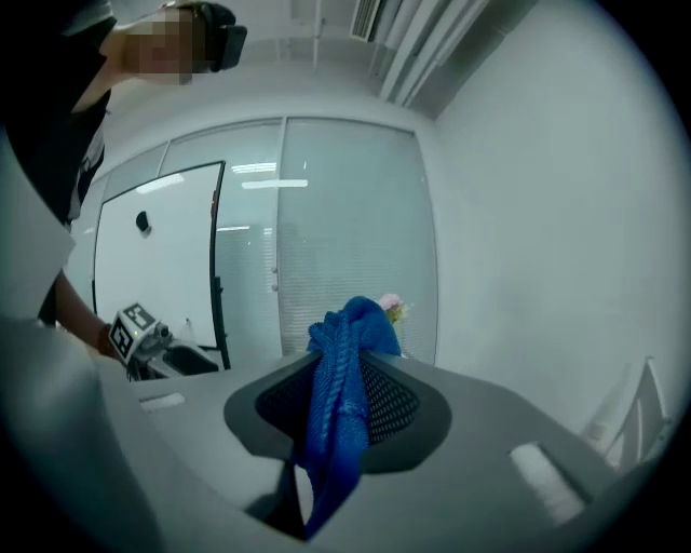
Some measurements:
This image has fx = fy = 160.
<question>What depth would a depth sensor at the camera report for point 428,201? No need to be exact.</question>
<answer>107 cm</answer>
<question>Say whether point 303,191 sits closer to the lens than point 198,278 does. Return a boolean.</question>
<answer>False</answer>
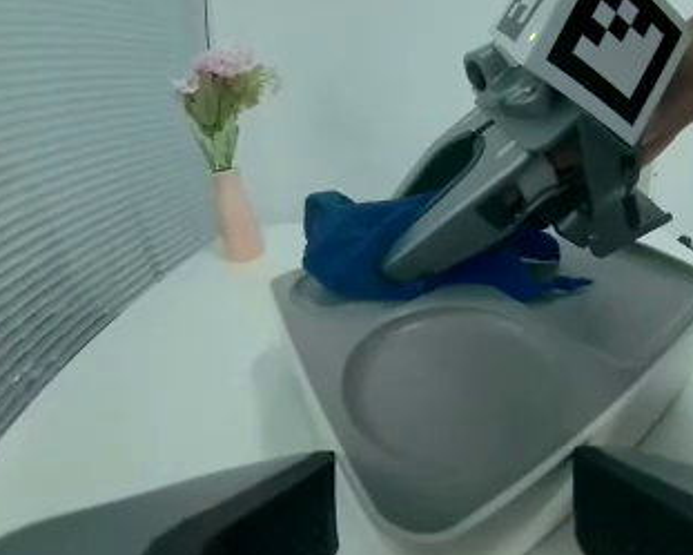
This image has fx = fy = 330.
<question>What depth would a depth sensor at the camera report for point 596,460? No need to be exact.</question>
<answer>6 cm</answer>
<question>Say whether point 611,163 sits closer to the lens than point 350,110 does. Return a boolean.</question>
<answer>True</answer>
